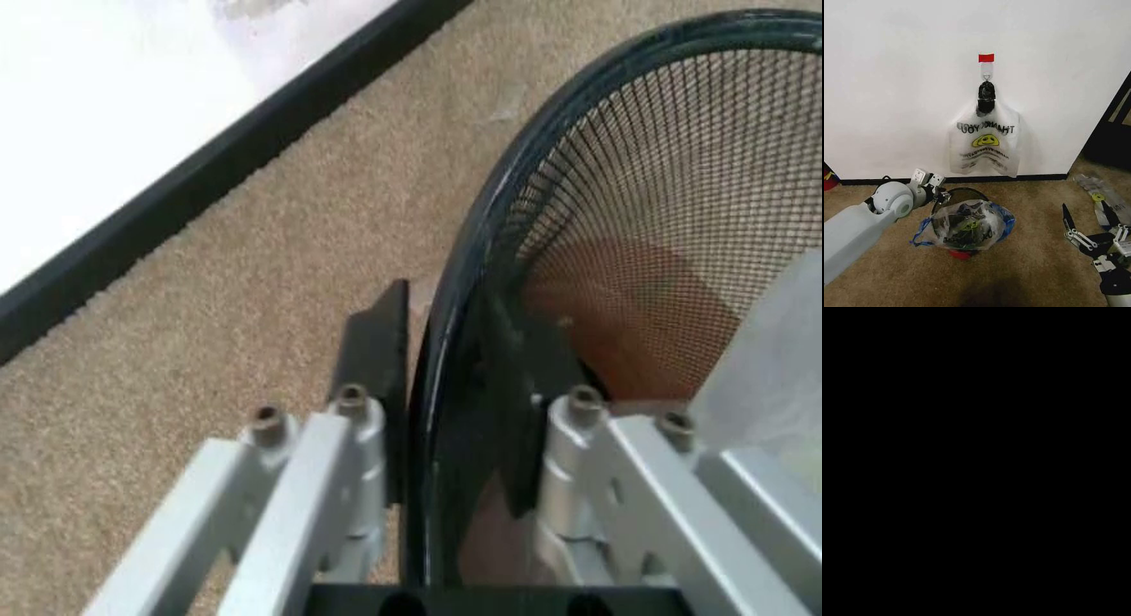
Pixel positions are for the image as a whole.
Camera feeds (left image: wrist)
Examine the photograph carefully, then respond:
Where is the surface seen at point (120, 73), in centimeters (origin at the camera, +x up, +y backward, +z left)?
(10.0, -23.1, 16.1)

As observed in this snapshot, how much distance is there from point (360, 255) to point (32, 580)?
1.008 feet

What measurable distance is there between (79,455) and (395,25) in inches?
14.45

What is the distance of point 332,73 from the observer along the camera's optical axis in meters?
0.345

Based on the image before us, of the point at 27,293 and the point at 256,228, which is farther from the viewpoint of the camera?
the point at 256,228

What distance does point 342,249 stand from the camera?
1.229 feet

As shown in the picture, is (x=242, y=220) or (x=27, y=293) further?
(x=242, y=220)

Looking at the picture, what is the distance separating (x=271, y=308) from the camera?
0.357 metres

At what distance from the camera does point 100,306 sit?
342 millimetres

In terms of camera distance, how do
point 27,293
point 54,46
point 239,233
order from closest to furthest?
point 54,46, point 27,293, point 239,233

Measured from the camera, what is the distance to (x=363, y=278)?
37.0 centimetres

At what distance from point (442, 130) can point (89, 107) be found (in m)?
0.279

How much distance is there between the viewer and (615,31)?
0.444 metres

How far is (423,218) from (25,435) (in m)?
0.348

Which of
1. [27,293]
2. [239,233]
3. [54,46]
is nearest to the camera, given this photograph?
[54,46]

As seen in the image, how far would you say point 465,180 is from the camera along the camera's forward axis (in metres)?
0.397

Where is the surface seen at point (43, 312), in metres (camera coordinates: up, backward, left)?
(-0.001, -0.303, 0.269)

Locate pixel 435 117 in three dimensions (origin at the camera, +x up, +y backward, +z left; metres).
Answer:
(0.142, -0.406, -0.026)

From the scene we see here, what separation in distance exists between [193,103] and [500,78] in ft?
0.949

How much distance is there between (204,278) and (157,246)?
39 millimetres

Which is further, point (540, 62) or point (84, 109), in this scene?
point (540, 62)

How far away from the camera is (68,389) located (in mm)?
328

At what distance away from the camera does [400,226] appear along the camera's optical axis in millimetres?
384
